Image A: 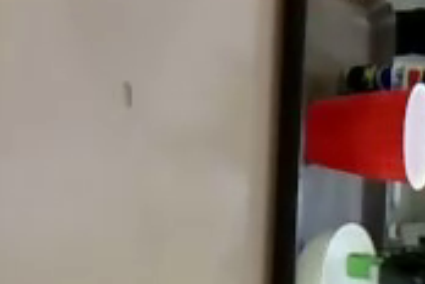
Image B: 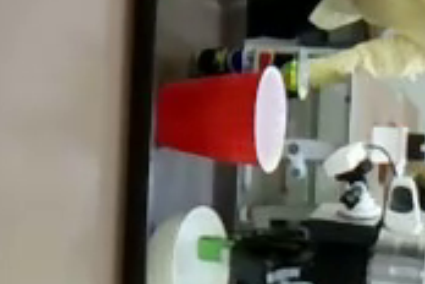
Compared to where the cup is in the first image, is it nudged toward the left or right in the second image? left
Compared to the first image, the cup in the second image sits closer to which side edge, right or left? left
